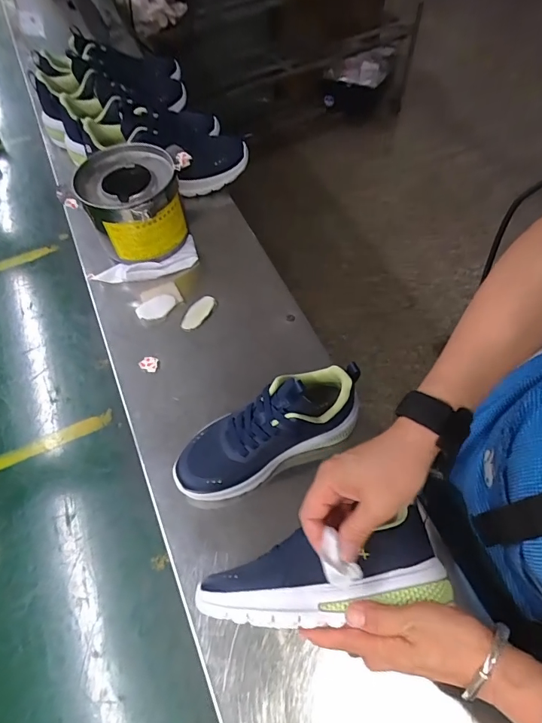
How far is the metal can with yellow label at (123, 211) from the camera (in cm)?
64.1
